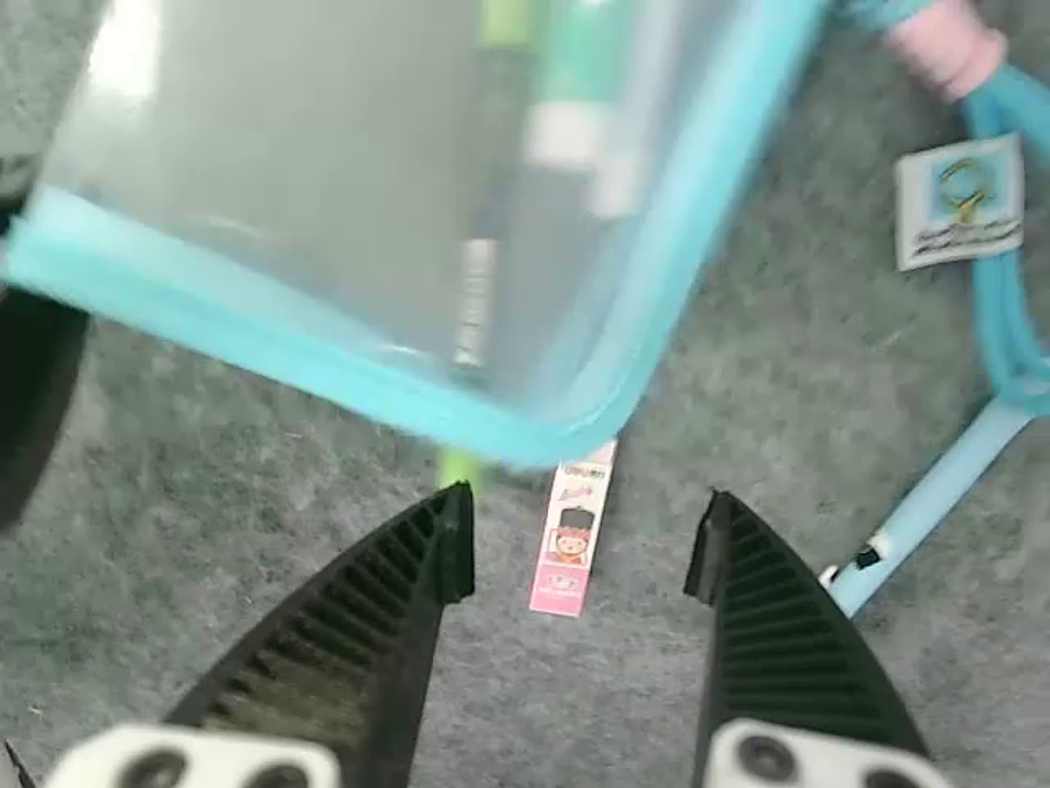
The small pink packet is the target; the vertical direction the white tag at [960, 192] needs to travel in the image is down.
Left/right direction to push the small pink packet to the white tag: right.
